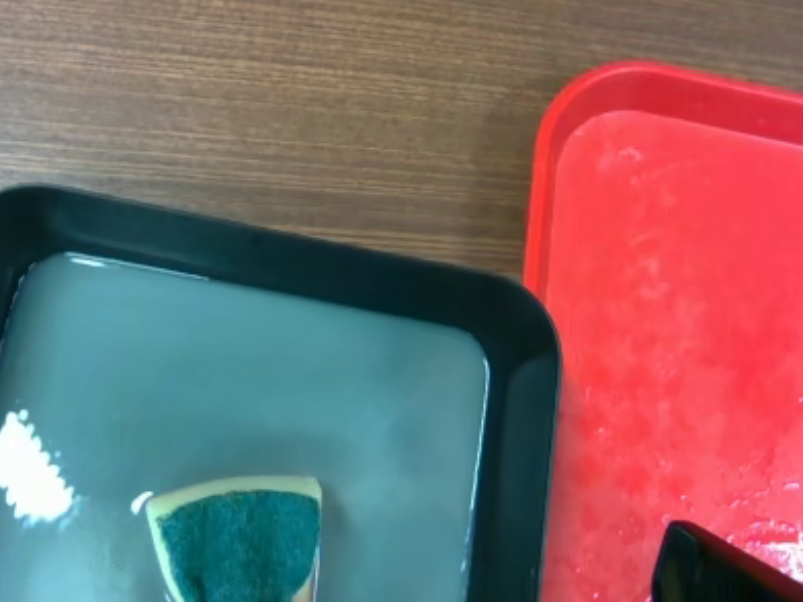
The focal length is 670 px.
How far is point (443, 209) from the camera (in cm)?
26.1
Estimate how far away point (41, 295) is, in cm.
23.2
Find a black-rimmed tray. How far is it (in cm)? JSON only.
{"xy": [224, 285], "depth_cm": 24.0}
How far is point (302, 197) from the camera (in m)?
0.256
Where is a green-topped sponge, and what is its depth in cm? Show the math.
Location: (246, 578)
Edges: (171, 593), (314, 582)
Size in pixels = sqrt((314 - 171)^2 + (593 - 582)^2) = 143 px
Actual size: about 4.2 cm
Depth = focal length * actual size / size in pixels = 670 * 4.2 / 143 = 19.7 cm
